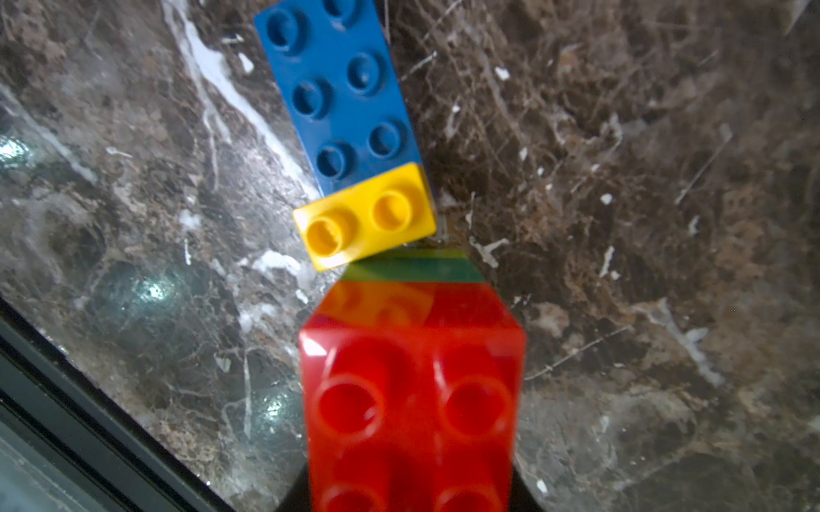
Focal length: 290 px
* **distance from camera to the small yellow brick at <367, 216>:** 7.5 centimetres
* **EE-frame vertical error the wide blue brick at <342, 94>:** up: 8.9 centimetres
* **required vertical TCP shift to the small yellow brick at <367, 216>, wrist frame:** up: 6.3 centimetres
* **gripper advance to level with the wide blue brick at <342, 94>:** 2.6 centimetres
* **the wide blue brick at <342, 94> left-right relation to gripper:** left
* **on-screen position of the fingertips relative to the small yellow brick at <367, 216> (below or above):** below
